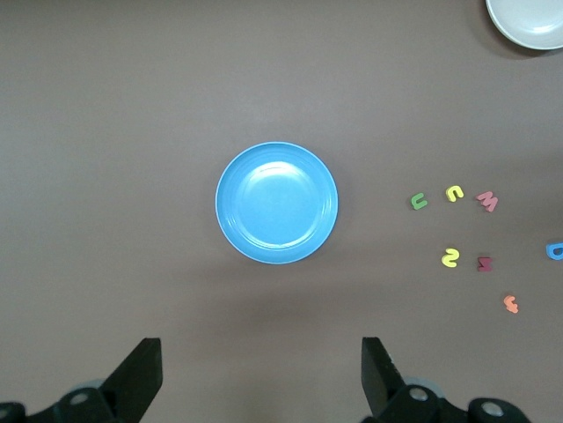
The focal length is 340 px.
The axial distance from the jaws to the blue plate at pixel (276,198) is forty-one centimetres.
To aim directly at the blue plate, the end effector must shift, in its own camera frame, up.
